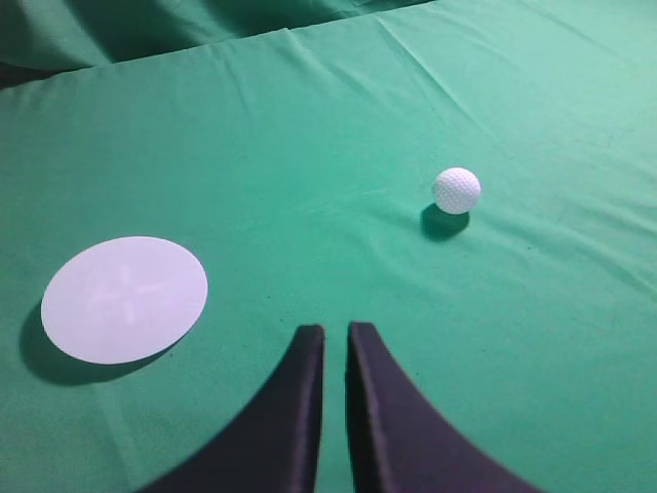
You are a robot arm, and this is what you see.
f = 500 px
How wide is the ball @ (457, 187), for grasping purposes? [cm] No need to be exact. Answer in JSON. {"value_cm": 4}
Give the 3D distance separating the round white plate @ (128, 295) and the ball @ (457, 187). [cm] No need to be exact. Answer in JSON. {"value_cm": 28}
